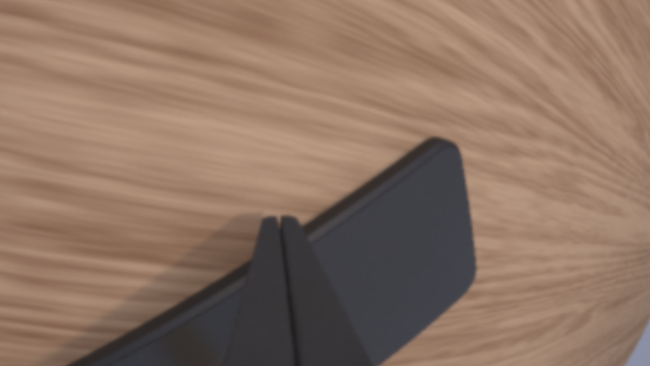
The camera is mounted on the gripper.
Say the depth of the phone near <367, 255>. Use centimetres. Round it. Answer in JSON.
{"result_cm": 13}

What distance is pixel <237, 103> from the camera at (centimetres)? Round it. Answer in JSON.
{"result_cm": 10}

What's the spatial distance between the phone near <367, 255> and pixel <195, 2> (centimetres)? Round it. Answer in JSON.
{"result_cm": 8}

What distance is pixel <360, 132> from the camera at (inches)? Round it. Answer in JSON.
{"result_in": 5}

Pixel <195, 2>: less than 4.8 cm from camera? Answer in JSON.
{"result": false}

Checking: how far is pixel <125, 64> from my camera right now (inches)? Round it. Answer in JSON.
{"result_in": 3}

